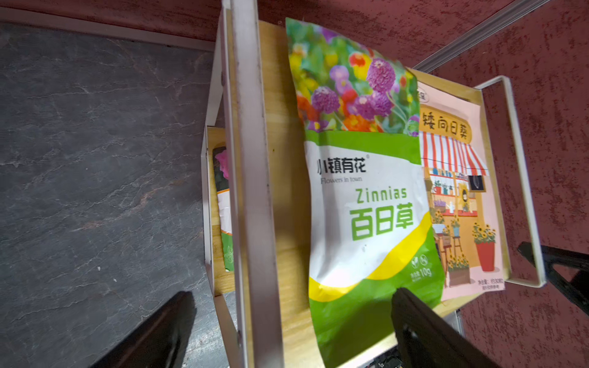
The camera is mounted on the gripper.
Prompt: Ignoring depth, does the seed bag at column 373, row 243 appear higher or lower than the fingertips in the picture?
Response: higher

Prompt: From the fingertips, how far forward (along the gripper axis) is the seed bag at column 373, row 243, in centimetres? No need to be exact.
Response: 3 cm

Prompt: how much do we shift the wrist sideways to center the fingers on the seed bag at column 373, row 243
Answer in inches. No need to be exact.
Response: right by 2 in

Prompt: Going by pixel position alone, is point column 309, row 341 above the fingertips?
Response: no

